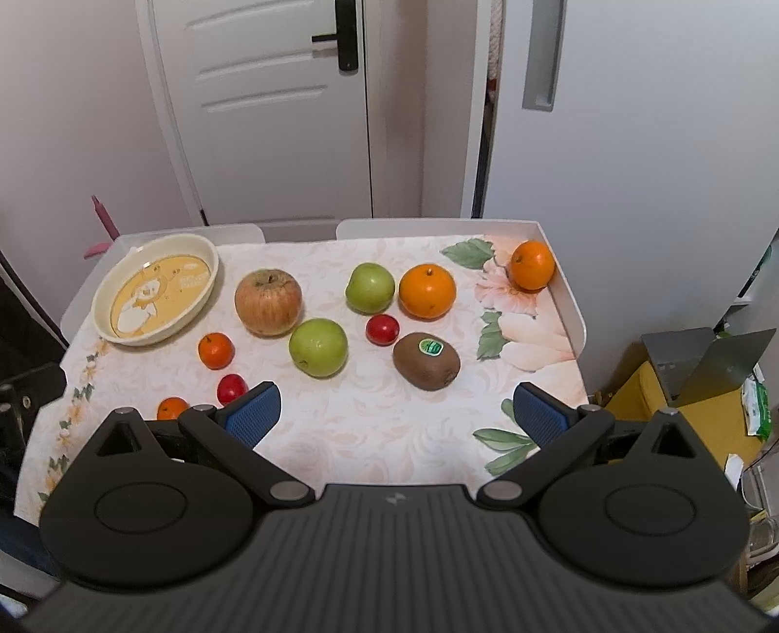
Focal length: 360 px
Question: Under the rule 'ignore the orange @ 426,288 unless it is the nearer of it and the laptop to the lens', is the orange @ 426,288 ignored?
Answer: no

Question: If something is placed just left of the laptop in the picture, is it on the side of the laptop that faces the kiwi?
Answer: yes

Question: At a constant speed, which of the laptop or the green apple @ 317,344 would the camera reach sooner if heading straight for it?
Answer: the green apple

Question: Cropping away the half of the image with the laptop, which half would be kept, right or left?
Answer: left

